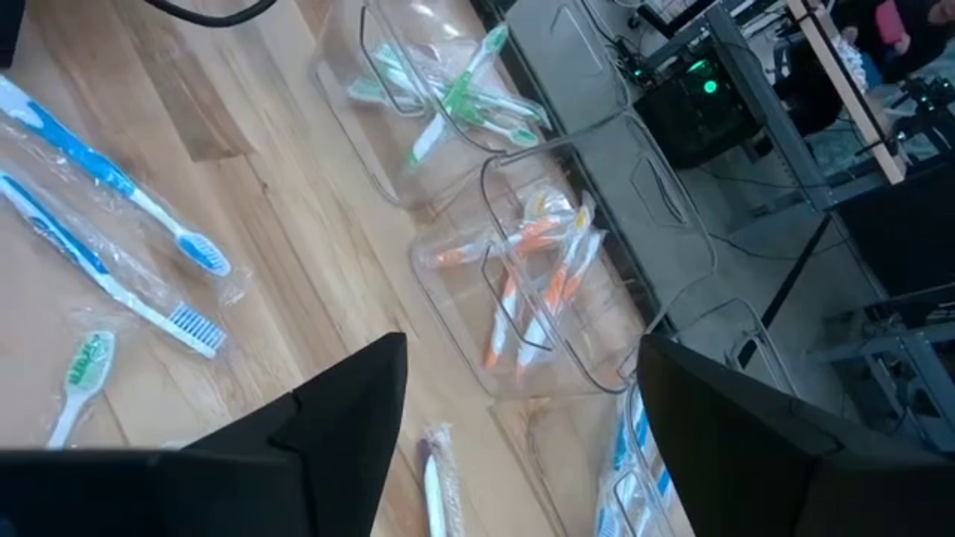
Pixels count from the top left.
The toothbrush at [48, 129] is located 29 cm from the end effector's fingertips.
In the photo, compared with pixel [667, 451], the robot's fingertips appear higher.
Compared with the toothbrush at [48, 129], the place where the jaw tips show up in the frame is lower.
